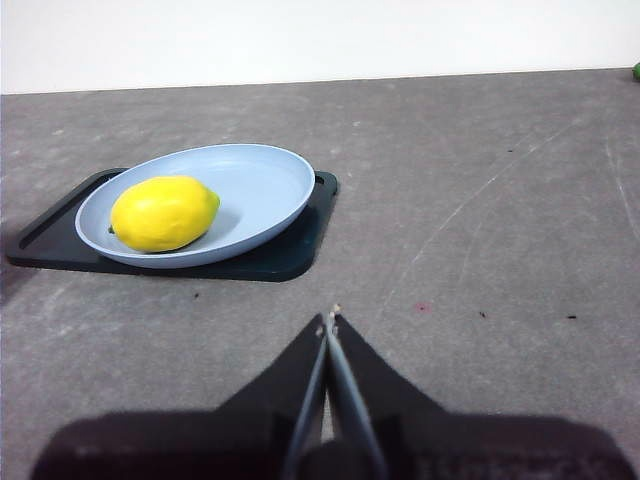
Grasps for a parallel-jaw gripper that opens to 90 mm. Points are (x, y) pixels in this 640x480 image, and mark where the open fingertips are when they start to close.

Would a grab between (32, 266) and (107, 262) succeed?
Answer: No

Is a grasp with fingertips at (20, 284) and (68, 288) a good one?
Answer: No

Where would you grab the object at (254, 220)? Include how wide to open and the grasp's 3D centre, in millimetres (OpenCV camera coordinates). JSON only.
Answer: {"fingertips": [[63, 273], [157, 244]], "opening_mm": 70, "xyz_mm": [-170, 16, 357]}

